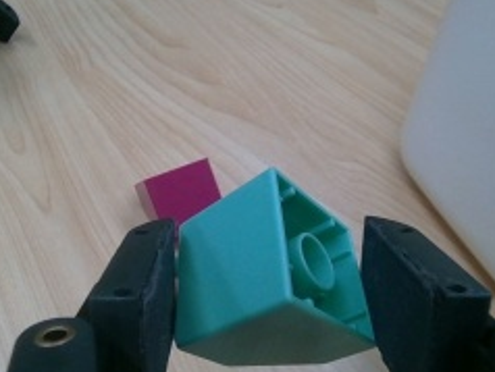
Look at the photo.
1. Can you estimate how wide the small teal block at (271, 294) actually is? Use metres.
0.036 metres
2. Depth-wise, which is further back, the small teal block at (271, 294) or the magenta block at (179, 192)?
The magenta block
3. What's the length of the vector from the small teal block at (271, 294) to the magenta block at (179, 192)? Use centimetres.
13.8 centimetres
